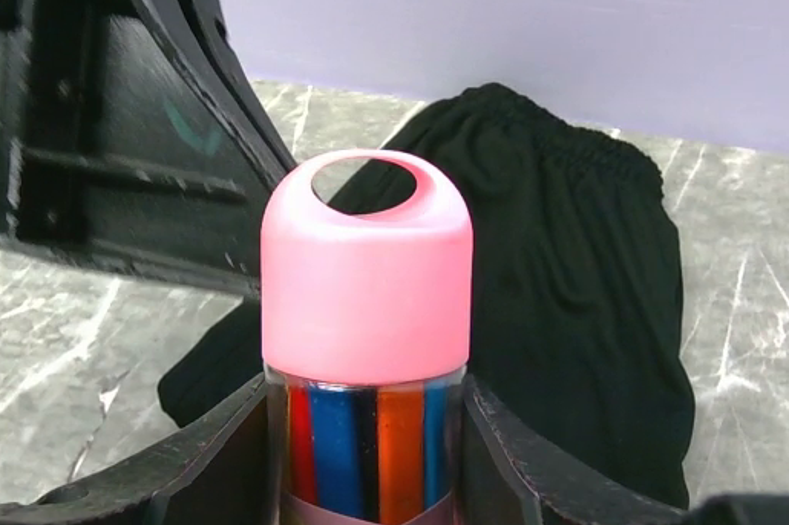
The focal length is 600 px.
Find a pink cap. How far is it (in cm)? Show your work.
Location: (366, 294)
Edges: (261, 267), (471, 267)
Apparent size = 471 - 261 = 210 px
Physical size ≈ 4.0 cm
Depth = focal length · physical size / apparent size = 600 · 4.0 / 210 = 11.4 cm
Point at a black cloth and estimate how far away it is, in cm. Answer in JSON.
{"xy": [578, 264], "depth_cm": 34.3}
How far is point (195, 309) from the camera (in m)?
0.38
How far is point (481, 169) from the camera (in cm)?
37.7
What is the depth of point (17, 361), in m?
0.37
